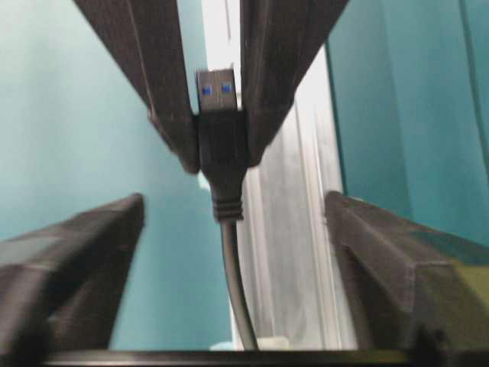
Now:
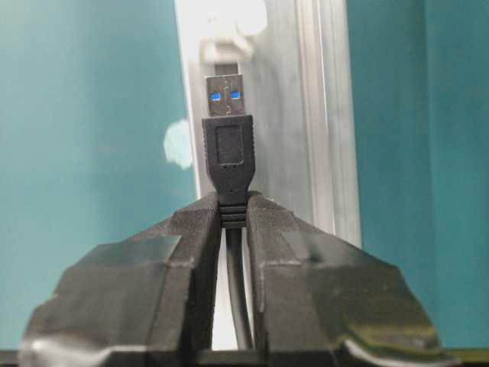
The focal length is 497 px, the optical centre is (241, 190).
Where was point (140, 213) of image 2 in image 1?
[176, 224]
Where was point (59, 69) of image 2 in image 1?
[122, 118]
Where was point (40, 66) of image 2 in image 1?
[110, 116]
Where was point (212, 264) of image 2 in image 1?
on the gripper
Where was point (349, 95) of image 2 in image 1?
[331, 127]
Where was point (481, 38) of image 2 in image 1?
[437, 92]
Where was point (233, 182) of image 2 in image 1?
moved
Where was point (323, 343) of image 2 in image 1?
on the gripper
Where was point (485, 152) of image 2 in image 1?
[452, 177]
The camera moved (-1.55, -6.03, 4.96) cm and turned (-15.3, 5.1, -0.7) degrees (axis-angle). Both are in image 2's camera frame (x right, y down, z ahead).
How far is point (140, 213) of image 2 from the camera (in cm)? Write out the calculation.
Match in image 1: (176, 224)
Lens distortion: small
With the camera's turn undone = (176, 224) rotated by (15.3, -5.1, 0.7) degrees = (129, 88)
Disparity in y = 88 − 213 = -125 px
Pixels from centre = 88 − 190 = -102 px
Depth = (focal length × move down − pixels from centre × move ahead) / disparity = (497 × (-6.03) − (-102) × 4.96) / (-125) = (-2996.91 − (-505.92)) / (-125) = -2490.99 / (-125) = 19.9 cm
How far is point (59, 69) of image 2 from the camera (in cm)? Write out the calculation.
Match in image 1: (122, 118)
Lens distortion: small
With the camera's turn undone = (122, 118) rotated by (15.3, -5.1, 0.7) degrees = (64, -33)
Disparity in y = -33 − 69 = -102 px
Pixels from centre = -33 − 190 = -223 px
Depth = (focal length × move down − pixels from centre × move ahead) / disparity = (497 × (-6.03) − (-223) × 4.96) / (-102) = (-2996.91 − (-1106.08)) / (-102) = -1890.83 / (-102) = 18.5 cm
